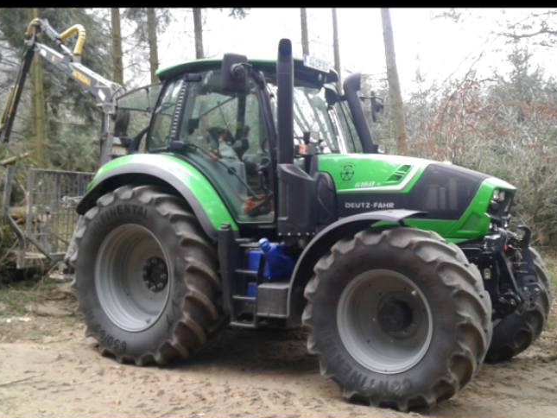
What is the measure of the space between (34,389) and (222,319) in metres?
1.63

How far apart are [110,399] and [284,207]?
80.4 inches

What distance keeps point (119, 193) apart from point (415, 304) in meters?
3.02

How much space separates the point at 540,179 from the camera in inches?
564

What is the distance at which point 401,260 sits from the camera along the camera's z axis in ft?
14.4

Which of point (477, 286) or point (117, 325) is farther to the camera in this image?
point (117, 325)

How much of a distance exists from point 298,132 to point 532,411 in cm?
293

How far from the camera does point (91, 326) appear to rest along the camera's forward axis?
6.11 m

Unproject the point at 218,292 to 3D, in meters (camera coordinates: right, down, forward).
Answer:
(-0.53, 0.74, 5.50)

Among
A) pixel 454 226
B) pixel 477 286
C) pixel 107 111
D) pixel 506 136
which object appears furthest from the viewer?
pixel 506 136

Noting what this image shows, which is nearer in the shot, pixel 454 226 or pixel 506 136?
pixel 454 226

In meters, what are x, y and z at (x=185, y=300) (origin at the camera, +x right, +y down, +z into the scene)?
(-0.80, 0.79, 5.37)

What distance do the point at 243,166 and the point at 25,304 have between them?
4014 millimetres

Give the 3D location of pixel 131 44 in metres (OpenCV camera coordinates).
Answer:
(-3.91, -4.38, 16.66)

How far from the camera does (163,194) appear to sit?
5780mm

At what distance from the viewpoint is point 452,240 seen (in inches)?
202

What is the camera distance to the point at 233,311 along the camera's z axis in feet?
17.6

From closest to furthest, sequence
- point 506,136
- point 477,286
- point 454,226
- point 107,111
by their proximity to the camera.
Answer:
point 477,286 → point 454,226 → point 107,111 → point 506,136

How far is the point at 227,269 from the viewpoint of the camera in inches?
212

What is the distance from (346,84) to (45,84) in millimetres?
11650

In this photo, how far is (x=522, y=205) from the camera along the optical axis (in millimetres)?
14466

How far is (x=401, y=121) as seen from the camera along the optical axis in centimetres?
1121

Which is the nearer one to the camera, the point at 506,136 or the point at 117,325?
the point at 117,325
